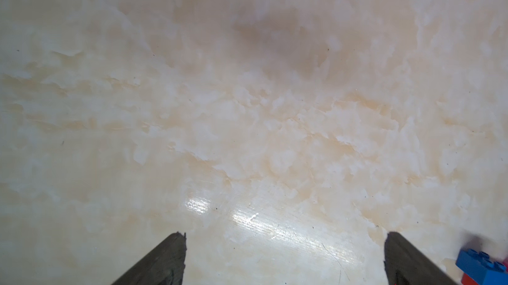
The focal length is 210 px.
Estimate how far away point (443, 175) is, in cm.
23.7
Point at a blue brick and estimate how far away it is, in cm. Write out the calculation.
Pixel: (487, 272)
Edge pixels: (476, 282), (490, 260)
Span in pixels = sqrt((490 - 476)^2 + (282 - 260)^2) = 26 px
Actual span: about 2.8 cm
Distance = focal length * actual span / span in pixels = 210 * 2.8 / 26 = 22.6 cm
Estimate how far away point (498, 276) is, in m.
0.219
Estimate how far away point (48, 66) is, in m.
0.187
